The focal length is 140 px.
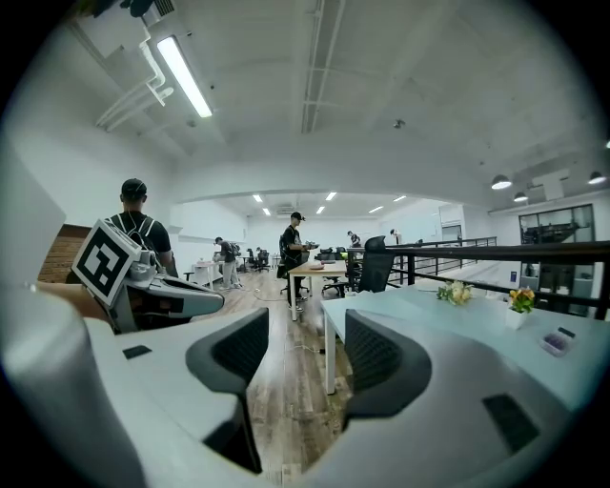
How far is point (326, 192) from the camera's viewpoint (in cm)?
271.4

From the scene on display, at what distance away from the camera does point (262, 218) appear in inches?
207.24

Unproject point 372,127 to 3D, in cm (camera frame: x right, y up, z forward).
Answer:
(135.8, 234.3, 235.1)

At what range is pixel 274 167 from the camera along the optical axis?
2475 millimetres

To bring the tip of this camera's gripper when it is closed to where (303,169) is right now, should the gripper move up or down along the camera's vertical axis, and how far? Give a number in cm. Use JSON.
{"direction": "up", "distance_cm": 139.1}

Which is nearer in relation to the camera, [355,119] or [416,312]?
[416,312]

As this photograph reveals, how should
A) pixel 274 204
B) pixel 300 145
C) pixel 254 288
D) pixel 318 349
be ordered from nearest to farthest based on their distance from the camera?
pixel 318 349, pixel 300 145, pixel 254 288, pixel 274 204

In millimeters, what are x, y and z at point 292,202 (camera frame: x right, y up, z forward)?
(-503, 1365, 5003)

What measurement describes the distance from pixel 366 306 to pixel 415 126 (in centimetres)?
377.7

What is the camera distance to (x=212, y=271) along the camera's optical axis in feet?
12.484

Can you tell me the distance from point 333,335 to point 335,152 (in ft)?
9.578

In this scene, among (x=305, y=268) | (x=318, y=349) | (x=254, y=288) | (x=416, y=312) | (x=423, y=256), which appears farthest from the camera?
(x=254, y=288)

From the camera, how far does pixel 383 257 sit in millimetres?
1323

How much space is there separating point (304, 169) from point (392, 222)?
169.48 inches

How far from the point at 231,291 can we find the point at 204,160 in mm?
3097

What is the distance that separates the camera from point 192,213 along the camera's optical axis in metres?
3.154

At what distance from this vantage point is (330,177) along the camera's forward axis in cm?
256.0

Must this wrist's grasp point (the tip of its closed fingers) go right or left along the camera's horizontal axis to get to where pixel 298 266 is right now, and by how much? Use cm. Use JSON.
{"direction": "left", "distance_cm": 12.4}

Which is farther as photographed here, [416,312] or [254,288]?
[254,288]

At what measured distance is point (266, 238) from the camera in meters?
5.327

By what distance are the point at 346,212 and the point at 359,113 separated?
11.701 feet

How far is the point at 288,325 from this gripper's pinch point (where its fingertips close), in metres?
2.045

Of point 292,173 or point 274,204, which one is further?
point 274,204

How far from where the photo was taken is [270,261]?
213.77 inches

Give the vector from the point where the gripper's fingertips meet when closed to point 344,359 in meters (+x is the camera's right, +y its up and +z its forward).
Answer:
(0.355, -1.031, 0.958)

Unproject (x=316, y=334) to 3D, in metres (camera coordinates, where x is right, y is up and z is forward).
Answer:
(0.130, -1.144, 1.577)

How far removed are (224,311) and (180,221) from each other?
2.158 m
